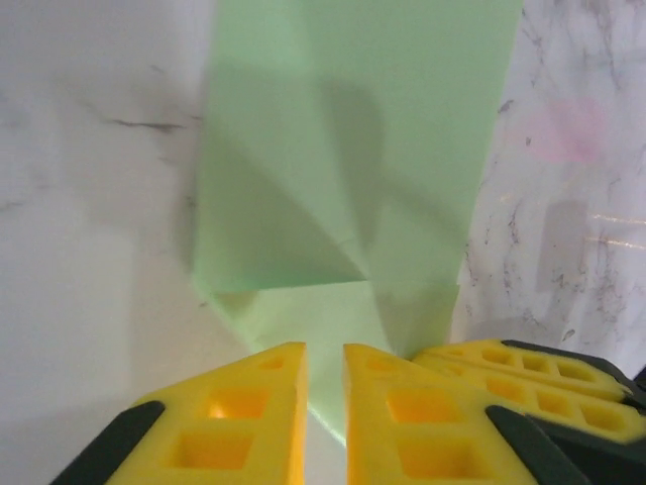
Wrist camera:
<question>Which has the larger distance to the camera, the point at [331, 425] or the point at [271, 60]?</question>
<answer>The point at [331, 425].</answer>
<question>Camera-to-point at [347, 163] range?</question>
<answer>10.7 centimeters.</answer>
<question>Report the point-to-point distance between the point at [226, 351] and the point at [331, 425].</question>
<answer>4.7 centimeters.</answer>
